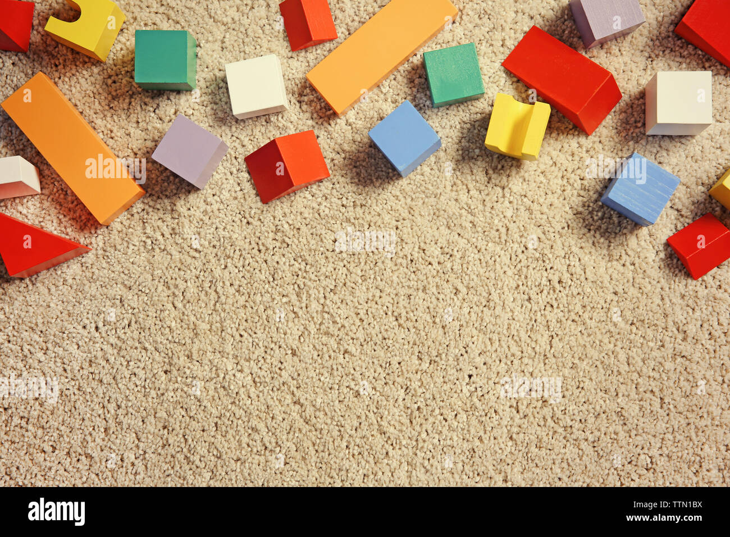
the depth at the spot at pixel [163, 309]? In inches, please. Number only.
14.4
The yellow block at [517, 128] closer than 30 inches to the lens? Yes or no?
Yes
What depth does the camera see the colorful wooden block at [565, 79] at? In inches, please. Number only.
14.2
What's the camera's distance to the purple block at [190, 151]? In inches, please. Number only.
14.1
